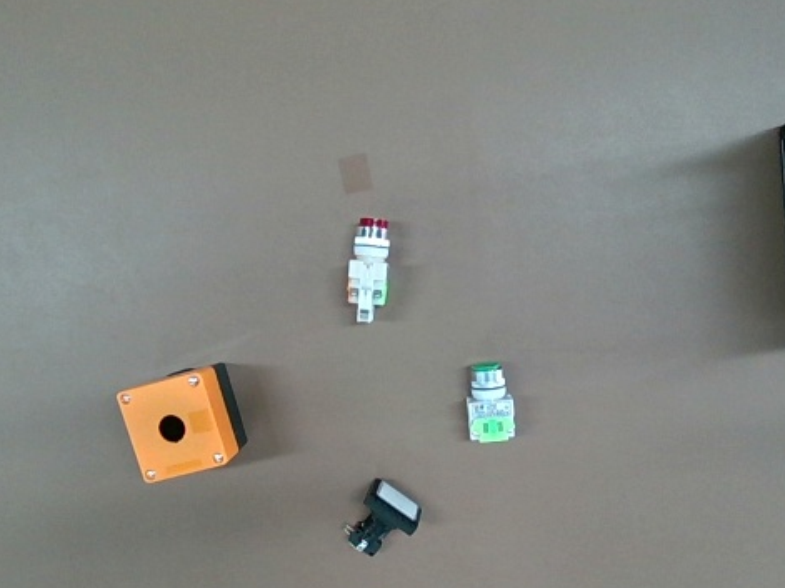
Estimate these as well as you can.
> open gripper how much for the orange box at x=180, y=418 in inches?
3.4
